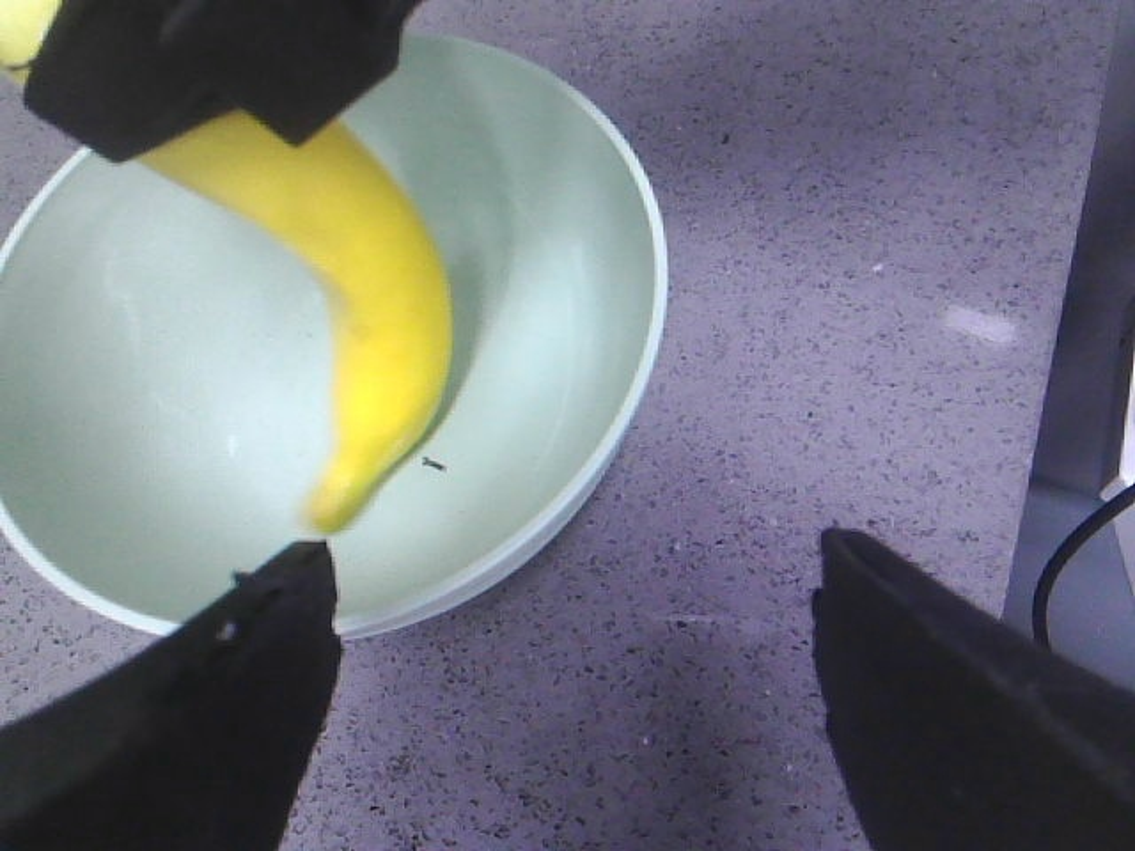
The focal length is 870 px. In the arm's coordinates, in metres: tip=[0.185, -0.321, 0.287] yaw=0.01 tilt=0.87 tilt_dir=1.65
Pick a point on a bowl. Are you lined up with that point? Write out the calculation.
Bowl: at (550, 229)
Spot straight below the gripper: (593, 778)
Gap right in the picture ≈ -0.014 m
Gap up in the picture ≈ 0.167 m
Picture right, in the arm's axes = (cos(yaw), sin(yaw)) = (cos(0.01), sin(0.01)) = (1.000, 0.010)
Picture up, in the arm's axes = (-sin(yaw), cos(yaw)) = (-0.010, 1.000)
Move = gap right × picture right + gap up × picture up = -0.014 × (1.000, 0.010) + 0.167 × (-0.010, 1.000) = (-0.016, 0.167) m
New position = tip + move = (0.185, -0.321) + (-0.016, 0.167) = (0.169, -0.154) m
Length of the move = √((-0.016)² + 0.167²) = 0.168 m
Lined up (within 0.02 m)? 0.168 ≥ 0.02, so no
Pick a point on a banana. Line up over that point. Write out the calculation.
Banana: at (383, 302)
Spot straight below the gripper: (593, 778)
Gap right in the picture ≈ -0.062 m
Gap up in the picture ≈ 0.123 m
Picture right, in the arm's axes = (cos(yaw), sin(yaw)) = (cos(0.01), sin(0.01)) = (1.000, 0.010)
Picture up, in the arm's axes = (-sin(yaw), cos(yaw)) = (-0.010, 1.000)
Move = gap right × picture right + gap up × picture up = -0.062 × (1.000, 0.010) + 0.123 × (-0.010, 1.000) = (-0.063, 0.122) m
New position = tip + move = (0.185, -0.321) + (-0.063, 0.122) = (0.122, -0.199) m
Length of the move = √((-0.063)² + 0.122²) = 0.137 m
Lined up to begin with (within 0.02 m)? 0.137 ≥ 0.02, so no
